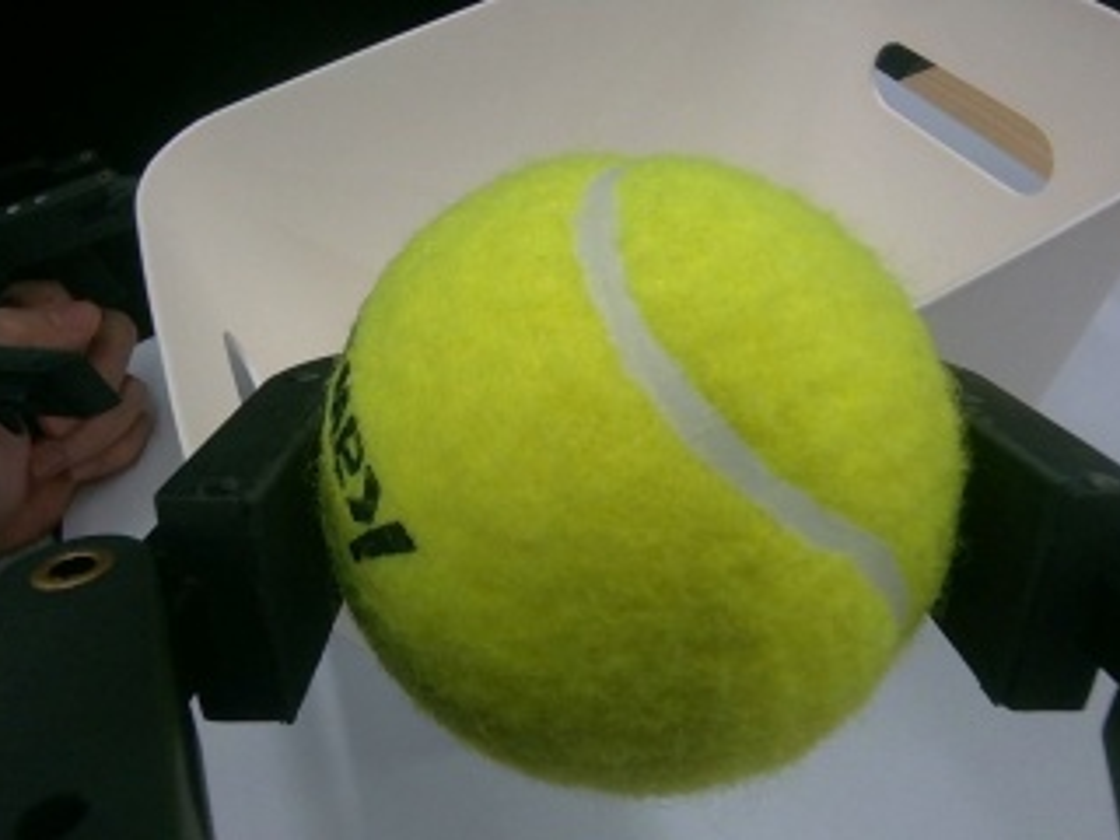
Which side, left or right, should the arm veer to avoid clipping the white bin seen at <292, 187>?
right
If a spotlight crossed the photo starting at the right edge, would it light the white bin seen at <292, 187> after or before lighting the centre?
after
